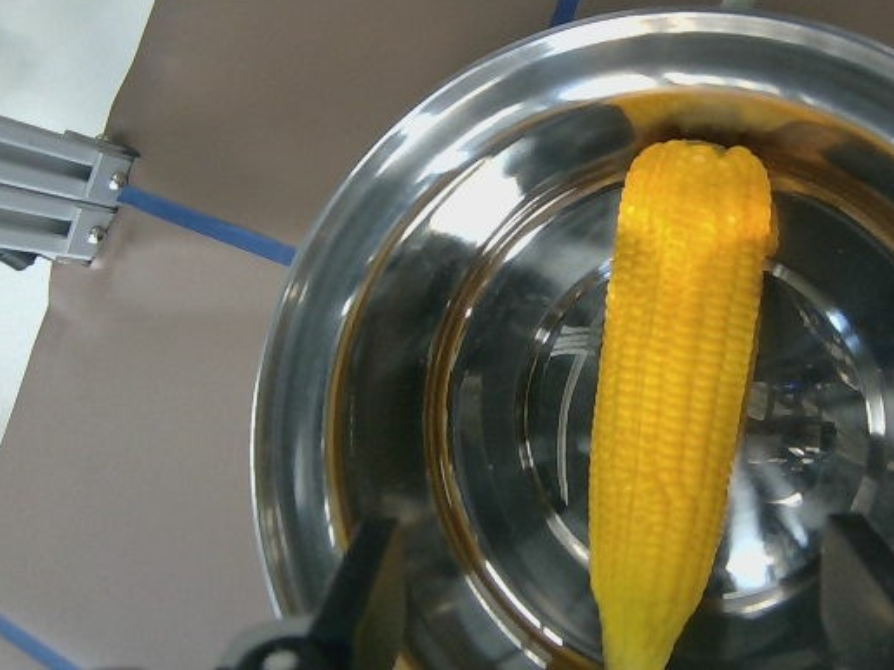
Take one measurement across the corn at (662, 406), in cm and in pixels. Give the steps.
Real size ≈ 4.3 cm
Opposite edges: (597, 397), (740, 417)
Apparent size = √((740 - 597)² + (417 - 397)²) = 144 px
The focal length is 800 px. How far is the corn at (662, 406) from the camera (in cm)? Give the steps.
Depth = focal length · real size / apparent size = 800 · 4.3 / 144 = 23.9 cm
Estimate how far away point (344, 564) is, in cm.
13.1
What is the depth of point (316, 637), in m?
0.111
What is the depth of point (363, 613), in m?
0.117
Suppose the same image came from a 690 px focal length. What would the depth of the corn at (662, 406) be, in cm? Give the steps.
Depth = focal length · real size / apparent size = 690 · 4.3 / 144 = 20.6 cm
